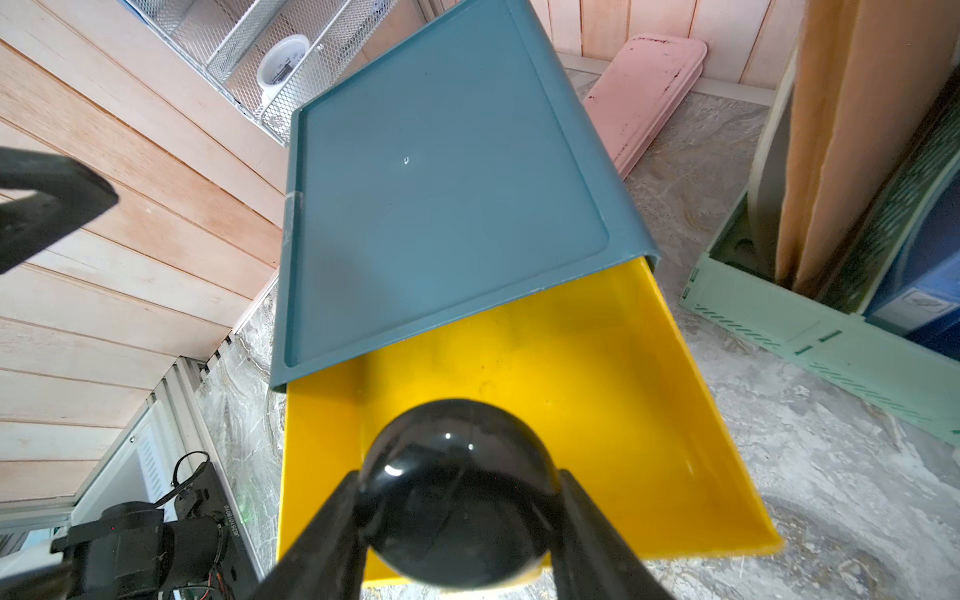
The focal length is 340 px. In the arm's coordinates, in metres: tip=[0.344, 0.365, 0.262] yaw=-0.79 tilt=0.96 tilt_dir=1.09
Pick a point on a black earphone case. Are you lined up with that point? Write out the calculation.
Black earphone case: at (460, 492)
Where the gripper would land, going straight down: (463, 487)
Gap right in the picture ≈ 0.010 m
Gap up in the picture ≈ 0.000 m
Picture right, in the arm's axes = (cos(yaw), sin(yaw)) = (cos(-0.79), sin(-0.79)) = (0.704, -0.710)
Picture up, in the arm's axes = (-sin(yaw), cos(yaw)) = (0.710, 0.704)
Move = gap right · picture right + gap up · picture up = 0.010 · (0.704, -0.710) + 0.000 · (0.710, 0.704) = (0.007, -0.007) m
Goal = tip + move = (0.344, 0.365) + (0.007, -0.007) = (0.351, 0.358) m
Length of the move = √(0.007² + (-0.007)²) = 0.010 m
Lined up (within 0.02 m)? 0.010 < 0.02, so yes
